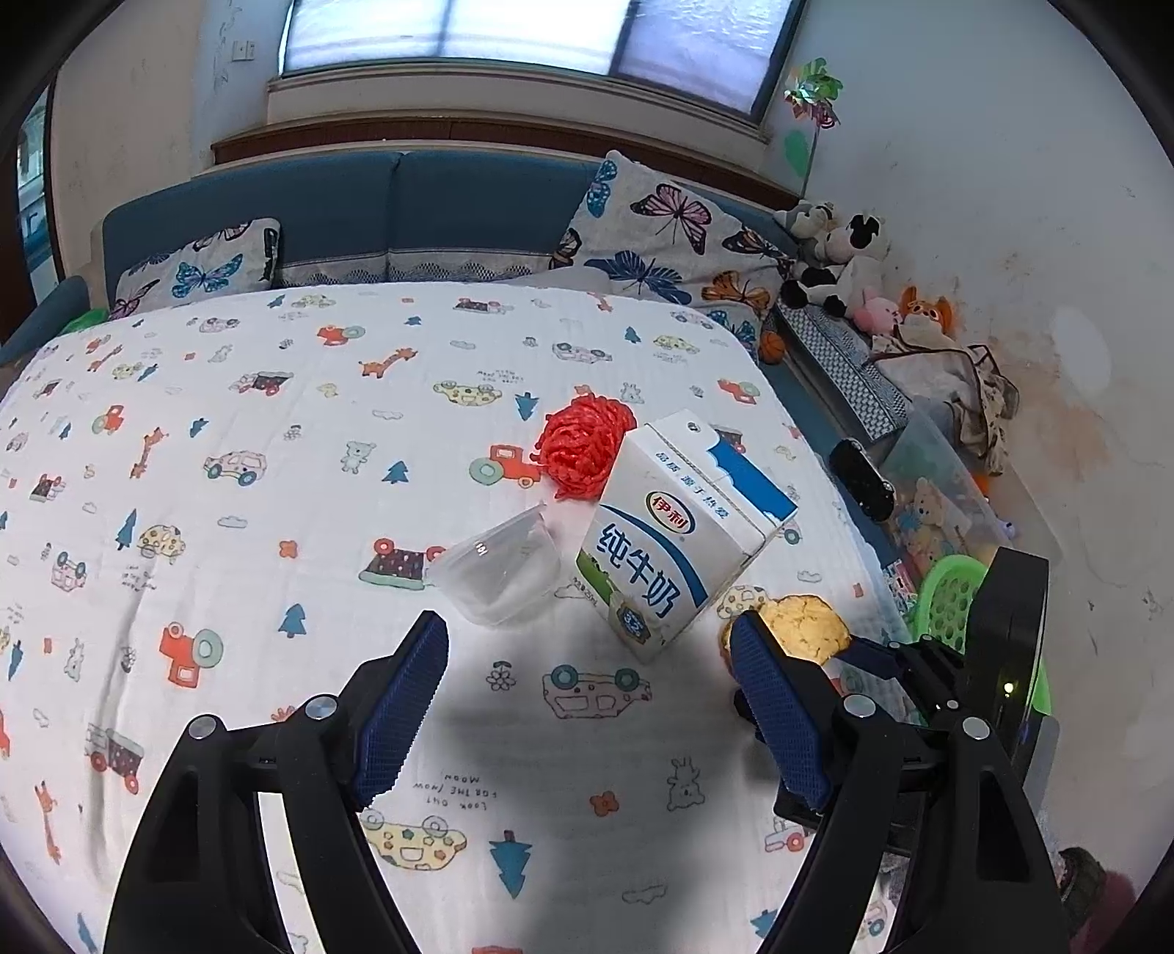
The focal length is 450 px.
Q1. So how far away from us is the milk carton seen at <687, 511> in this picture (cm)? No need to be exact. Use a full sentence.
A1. The milk carton seen at <687, 511> sits 15 centimetres from the camera.

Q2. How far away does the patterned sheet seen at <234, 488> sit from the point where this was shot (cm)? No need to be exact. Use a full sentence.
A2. From where the picture was taken, the patterned sheet seen at <234, 488> is about 22 centimetres away.

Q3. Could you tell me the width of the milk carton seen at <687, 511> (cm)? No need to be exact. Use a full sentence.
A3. The real-world width of the milk carton seen at <687, 511> is close to 6 centimetres.

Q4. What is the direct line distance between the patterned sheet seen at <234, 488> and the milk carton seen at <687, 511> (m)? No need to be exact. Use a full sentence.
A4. Taking depth into account, the patterned sheet seen at <234, 488> and the milk carton seen at <687, 511> are 0.26 metres apart.

